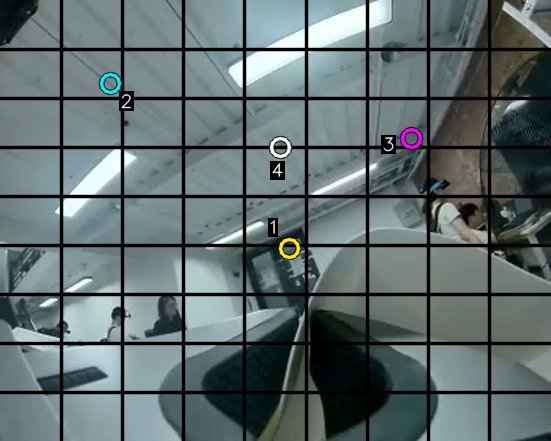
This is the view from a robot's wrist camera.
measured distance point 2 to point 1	4.1 m
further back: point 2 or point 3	Point 3
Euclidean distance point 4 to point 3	2.6 m
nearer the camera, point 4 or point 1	Point 4
